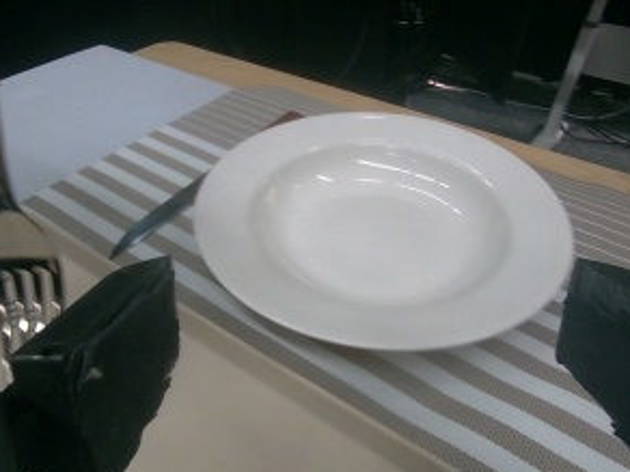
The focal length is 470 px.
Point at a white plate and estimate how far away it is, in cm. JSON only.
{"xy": [382, 231], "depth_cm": 29.5}
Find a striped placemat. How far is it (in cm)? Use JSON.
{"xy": [488, 404], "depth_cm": 21.9}
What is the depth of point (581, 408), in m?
0.217
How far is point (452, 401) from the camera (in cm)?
21.9
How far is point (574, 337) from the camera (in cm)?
8.7
